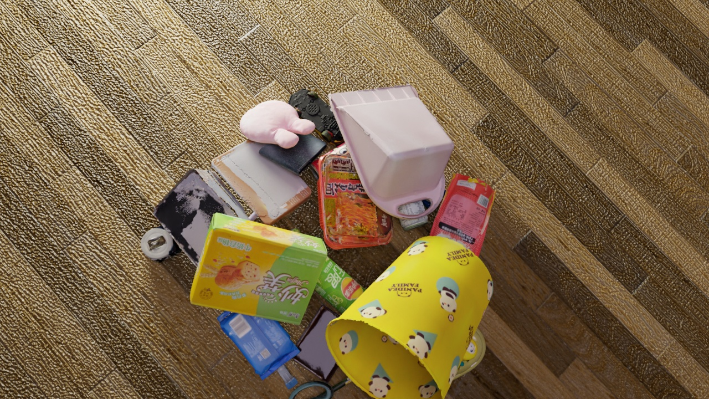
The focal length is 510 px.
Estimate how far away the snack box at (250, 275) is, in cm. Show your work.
Endpoints: (201, 257), (316, 285)
Physical size ≈ 21.5 cm
Size in the image = √((316 − 201)² + (285 − 257)²) = 118 px
Distance from the camera = focal length × physical size ÷ size in the image = 510 × 21.5 ÷ 118 = 92.9 cm
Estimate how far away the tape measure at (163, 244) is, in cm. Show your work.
Endpoints: (149, 230), (166, 258)
Physical size ≈ 6.7 cm
Size in the image = √((166 − 149)² + (258 − 230)²) = 33 px
Distance from the camera = focal length × physical size ÷ size in the image = 510 × 6.7 ÷ 33 = 103.5 cm
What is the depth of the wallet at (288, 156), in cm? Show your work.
Endpoints: (260, 148), (326, 147)
Physical size ≈ 13.6 cm
Size in the image = √((326 − 260)² + (148 − 147)²) = 66 px
Distance from the camera = focal length × physical size ÷ size in the image = 510 × 13.6 ÷ 66 = 105.1 cm
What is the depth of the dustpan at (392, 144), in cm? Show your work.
Endpoints: (377, 88), (427, 214)
Physical size ≈ 28.0 cm
Size in the image = √((427 − 377)² + (214 − 88)²) = 136 px
Distance from the camera = focal length × physical size ÷ size in the image = 510 × 28.0 ÷ 136 = 105.0 cm
